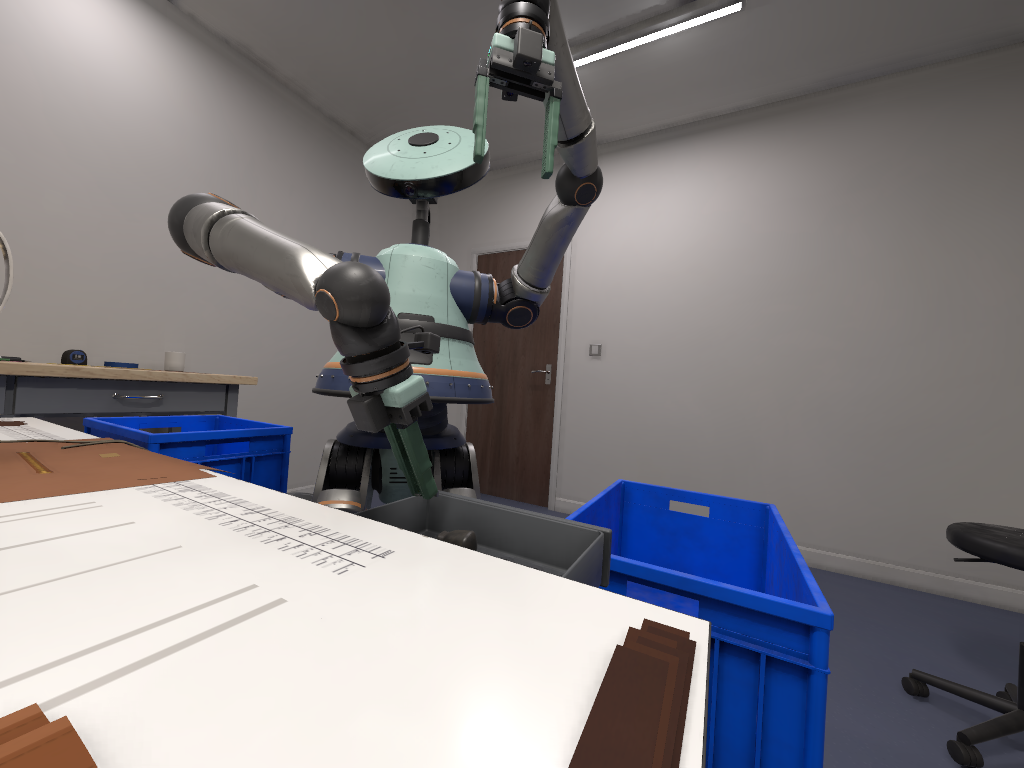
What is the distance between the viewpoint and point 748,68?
2.129 m

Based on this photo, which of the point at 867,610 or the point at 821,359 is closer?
the point at 867,610

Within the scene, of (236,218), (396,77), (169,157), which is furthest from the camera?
(396,77)

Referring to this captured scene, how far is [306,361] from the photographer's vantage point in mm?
2706

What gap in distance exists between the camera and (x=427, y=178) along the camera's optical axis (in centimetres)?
79.0

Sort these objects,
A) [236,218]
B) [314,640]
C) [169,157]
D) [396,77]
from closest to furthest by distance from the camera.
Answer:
[314,640] < [236,218] < [169,157] < [396,77]

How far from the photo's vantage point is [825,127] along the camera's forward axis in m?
2.228

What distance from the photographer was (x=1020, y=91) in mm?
1875

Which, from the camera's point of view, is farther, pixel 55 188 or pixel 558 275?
pixel 558 275

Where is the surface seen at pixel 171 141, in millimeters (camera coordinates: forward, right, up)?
(1999, -1742, 1240)

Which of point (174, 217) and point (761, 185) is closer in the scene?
point (174, 217)

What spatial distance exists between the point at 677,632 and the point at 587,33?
8.634ft

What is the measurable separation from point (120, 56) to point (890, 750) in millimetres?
3823

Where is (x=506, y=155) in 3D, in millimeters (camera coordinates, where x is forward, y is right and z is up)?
(3064, -43, 1792)

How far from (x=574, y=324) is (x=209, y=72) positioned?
2.568 meters

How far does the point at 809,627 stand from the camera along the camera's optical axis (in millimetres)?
493

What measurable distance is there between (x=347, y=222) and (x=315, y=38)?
1.066 metres

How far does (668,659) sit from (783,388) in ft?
8.470

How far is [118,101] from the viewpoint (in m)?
1.820

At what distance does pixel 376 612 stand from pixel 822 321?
2.736 meters

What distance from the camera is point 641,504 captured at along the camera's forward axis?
1.138 m

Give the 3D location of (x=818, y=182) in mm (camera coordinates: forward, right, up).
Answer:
(2231, 1750, 1151)

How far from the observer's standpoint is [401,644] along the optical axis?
173mm
